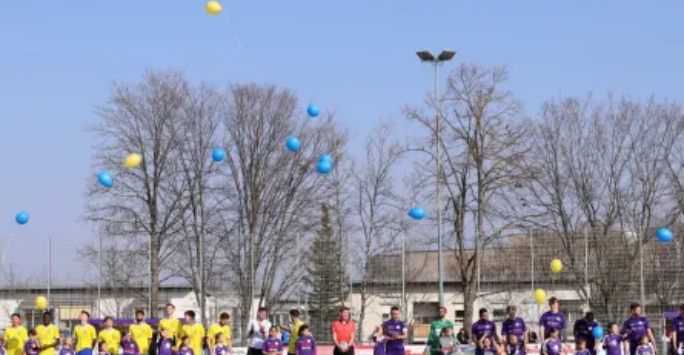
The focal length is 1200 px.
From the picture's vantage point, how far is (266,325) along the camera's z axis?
26255mm

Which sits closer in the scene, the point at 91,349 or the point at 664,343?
the point at 91,349

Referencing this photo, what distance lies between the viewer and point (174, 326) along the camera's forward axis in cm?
2567

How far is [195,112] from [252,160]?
3267 mm

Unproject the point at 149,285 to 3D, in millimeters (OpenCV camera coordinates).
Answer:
(-7279, 4081, 45540)

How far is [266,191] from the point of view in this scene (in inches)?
2104

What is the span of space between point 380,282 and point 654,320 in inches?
375

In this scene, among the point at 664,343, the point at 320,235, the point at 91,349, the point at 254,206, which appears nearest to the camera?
the point at 91,349

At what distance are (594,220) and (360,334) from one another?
15153 mm

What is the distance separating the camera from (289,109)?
54129 millimetres

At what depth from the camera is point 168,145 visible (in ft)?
169

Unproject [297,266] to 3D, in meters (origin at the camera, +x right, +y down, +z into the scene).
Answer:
(-1.63, 3.27, 43.82)

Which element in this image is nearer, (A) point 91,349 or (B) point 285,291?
(A) point 91,349

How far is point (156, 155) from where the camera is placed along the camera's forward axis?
51.3 m

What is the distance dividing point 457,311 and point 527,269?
1084cm

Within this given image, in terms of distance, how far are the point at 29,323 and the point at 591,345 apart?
2560 cm

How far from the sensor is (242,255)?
1771 inches

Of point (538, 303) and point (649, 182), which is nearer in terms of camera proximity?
point (538, 303)

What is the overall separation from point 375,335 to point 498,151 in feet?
84.8

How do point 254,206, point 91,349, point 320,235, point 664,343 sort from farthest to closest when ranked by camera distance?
point 254,206, point 320,235, point 664,343, point 91,349

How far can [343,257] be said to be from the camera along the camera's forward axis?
4232cm

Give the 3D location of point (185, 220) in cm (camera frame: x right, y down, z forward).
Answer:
(-659, 181, 5056)

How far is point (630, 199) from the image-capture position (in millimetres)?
53518
